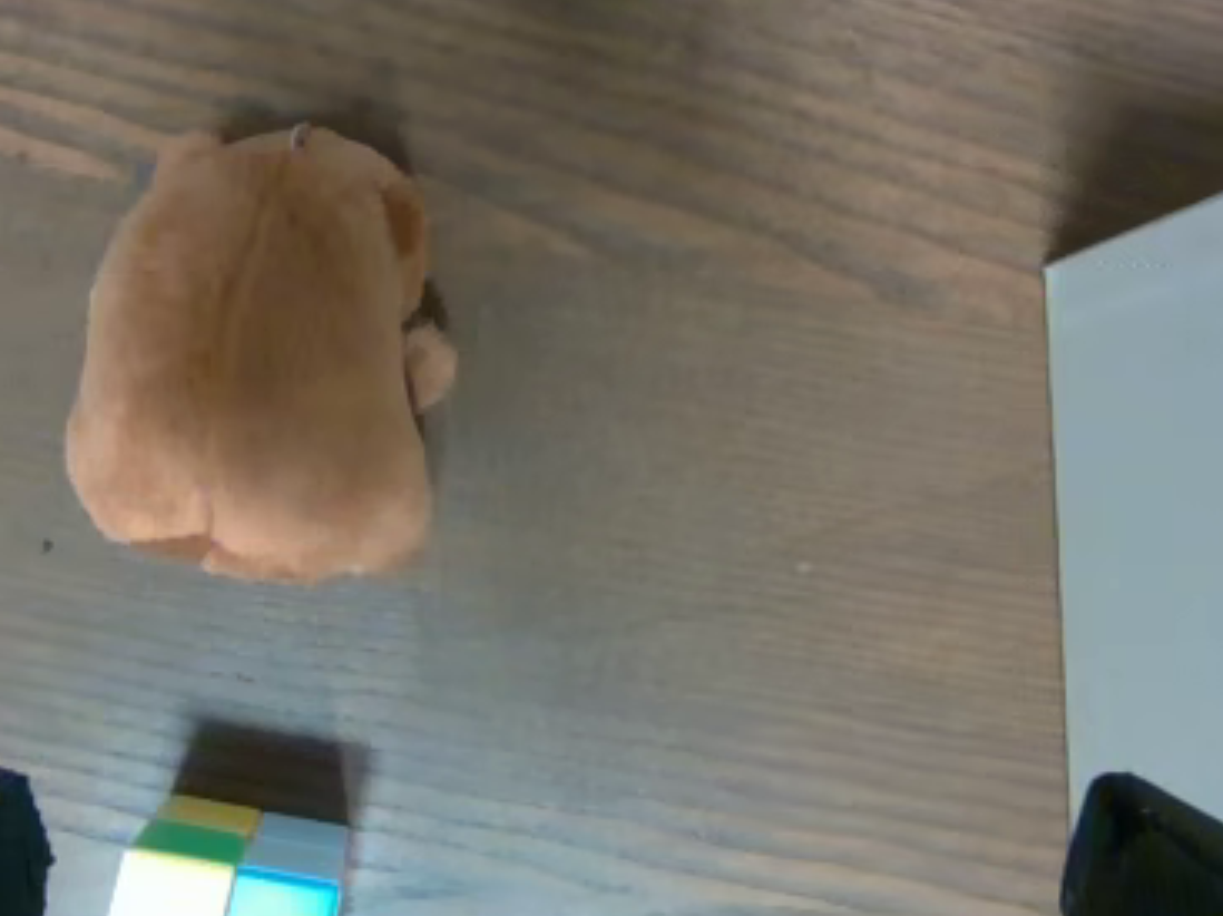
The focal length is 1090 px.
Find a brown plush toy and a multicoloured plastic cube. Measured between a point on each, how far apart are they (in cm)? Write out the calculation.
Brown plush toy: pixel (245, 459), depth ~ 22.8 cm
Multicoloured plastic cube: pixel (232, 880), depth ~ 25.4 cm
Offset across the image ~ 10.0 cm
Depth offset = 25.4 - 22.8 = 2.6 cm
Distance = sqrt(offset across the image**2 + depth offset**2) = sqrt(10.0**2 + 2.6**2) = 10.3 cm
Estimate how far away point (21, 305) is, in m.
0.301
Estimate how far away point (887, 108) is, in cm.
33.7
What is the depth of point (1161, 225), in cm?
28.6
